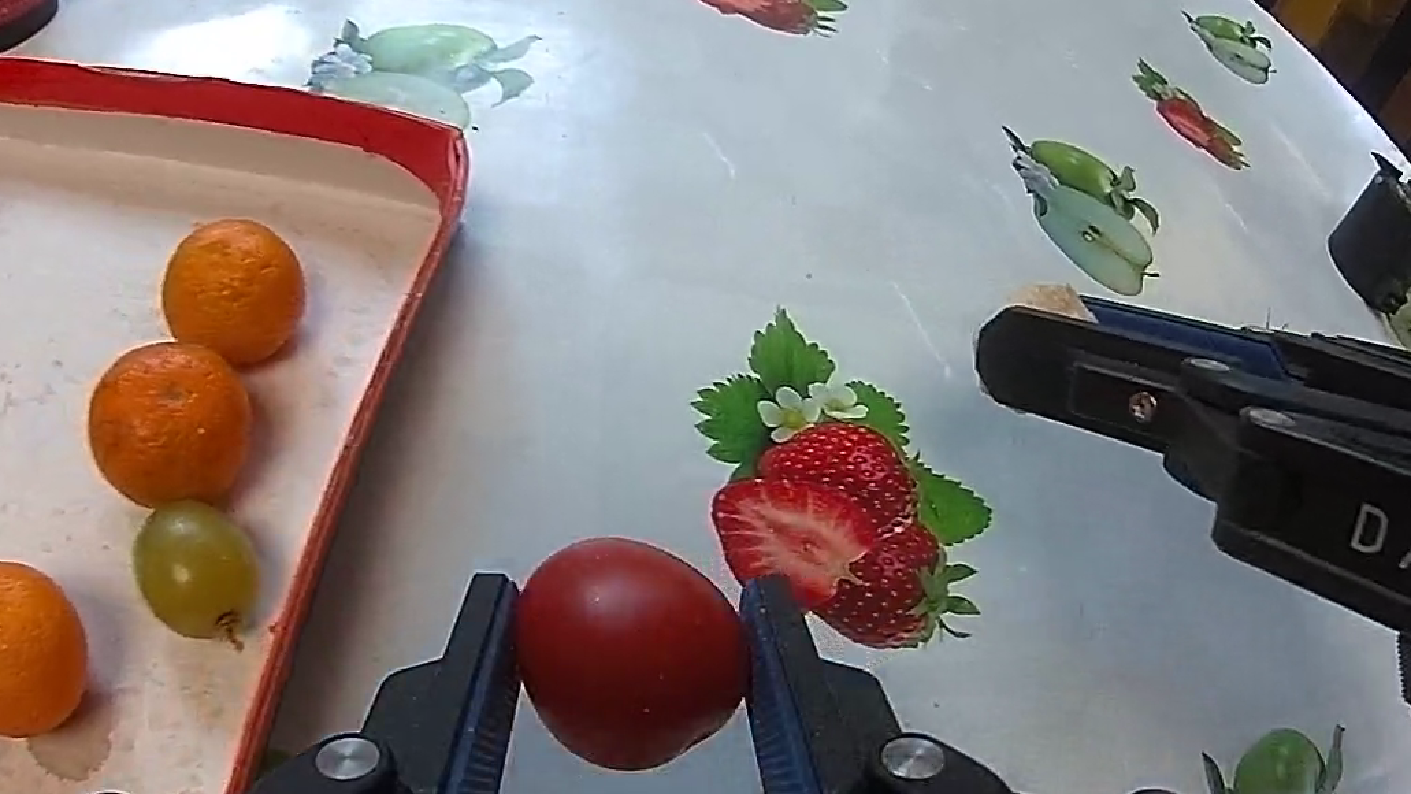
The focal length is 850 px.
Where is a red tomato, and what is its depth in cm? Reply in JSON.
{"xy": [627, 641], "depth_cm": 10.4}
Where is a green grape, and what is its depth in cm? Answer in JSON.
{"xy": [193, 560], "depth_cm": 14.1}
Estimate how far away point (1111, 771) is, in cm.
16.5
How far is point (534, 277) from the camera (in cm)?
22.7
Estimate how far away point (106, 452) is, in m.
0.146
